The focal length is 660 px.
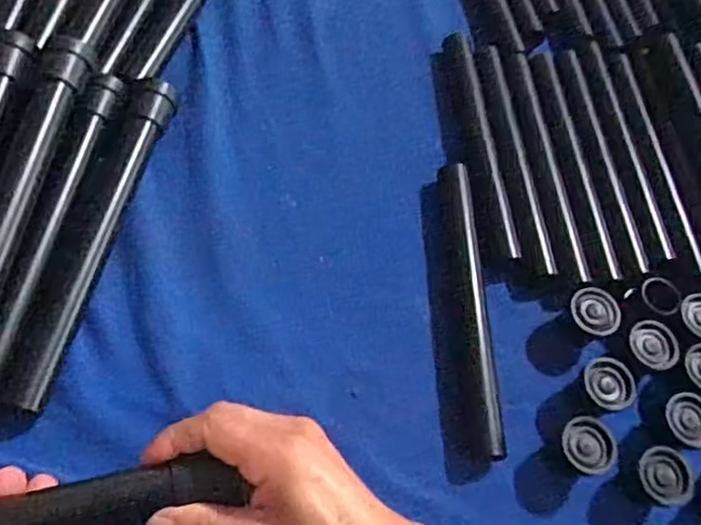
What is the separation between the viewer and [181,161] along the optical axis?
48.8 cm

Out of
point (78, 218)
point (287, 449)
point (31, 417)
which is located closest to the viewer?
point (287, 449)

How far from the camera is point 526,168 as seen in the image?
51.0 cm

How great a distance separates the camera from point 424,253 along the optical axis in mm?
484

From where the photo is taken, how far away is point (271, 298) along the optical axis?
1.501 feet

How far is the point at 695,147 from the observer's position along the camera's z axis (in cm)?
52.1

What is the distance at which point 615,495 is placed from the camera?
1.363 ft

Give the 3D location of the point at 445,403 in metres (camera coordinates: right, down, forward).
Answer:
(0.063, 0.093, 0.434)

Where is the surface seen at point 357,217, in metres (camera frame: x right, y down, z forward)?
(0.005, -0.033, 0.493)

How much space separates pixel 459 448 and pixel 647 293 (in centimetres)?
17.6

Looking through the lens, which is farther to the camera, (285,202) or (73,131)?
(285,202)

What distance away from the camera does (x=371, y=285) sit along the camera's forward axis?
0.471 m

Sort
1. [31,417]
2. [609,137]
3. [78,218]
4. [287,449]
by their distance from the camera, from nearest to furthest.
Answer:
[287,449], [31,417], [78,218], [609,137]

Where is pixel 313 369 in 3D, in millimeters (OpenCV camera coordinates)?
(-25, 72, 441)

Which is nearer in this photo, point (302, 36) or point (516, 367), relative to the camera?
point (516, 367)

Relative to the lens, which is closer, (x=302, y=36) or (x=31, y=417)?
(x=31, y=417)

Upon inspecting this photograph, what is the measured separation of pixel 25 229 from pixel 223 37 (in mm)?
232

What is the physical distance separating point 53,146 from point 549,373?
1.195 ft

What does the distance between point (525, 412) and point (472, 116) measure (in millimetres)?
238

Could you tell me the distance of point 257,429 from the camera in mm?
332

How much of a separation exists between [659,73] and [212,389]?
44.6cm

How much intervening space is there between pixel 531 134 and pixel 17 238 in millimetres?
378

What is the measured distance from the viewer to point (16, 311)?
0.404m
